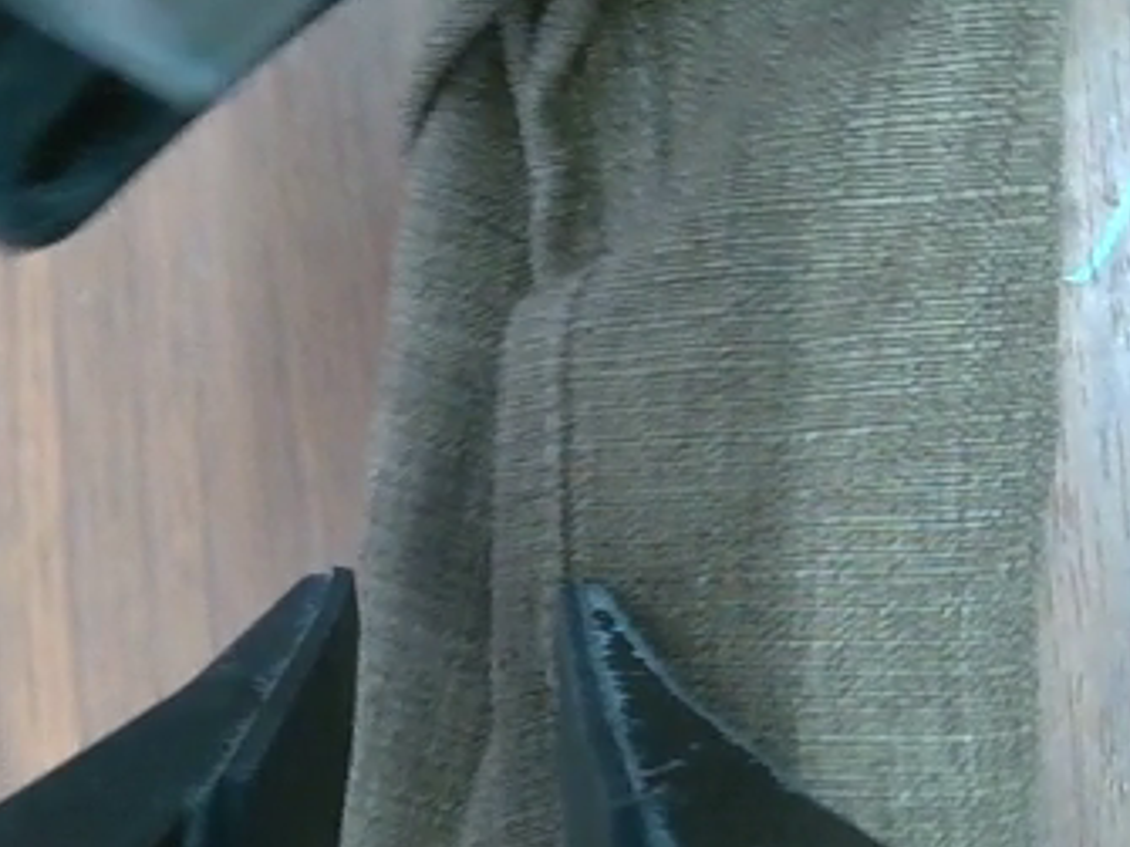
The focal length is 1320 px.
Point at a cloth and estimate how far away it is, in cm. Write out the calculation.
Pixel: (720, 369)
Edge pixels: (391, 361), (1052, 423)
Apparent size = √((1052 - 391)² + (423 - 361)²) = 664 px
Actual size ≈ 7.9 cm
Depth = focal length · actual size / apparent size = 1320 · 7.9 / 664 = 15.7 cm
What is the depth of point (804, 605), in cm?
14.6
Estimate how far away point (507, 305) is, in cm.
16.5
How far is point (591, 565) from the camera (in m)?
0.154
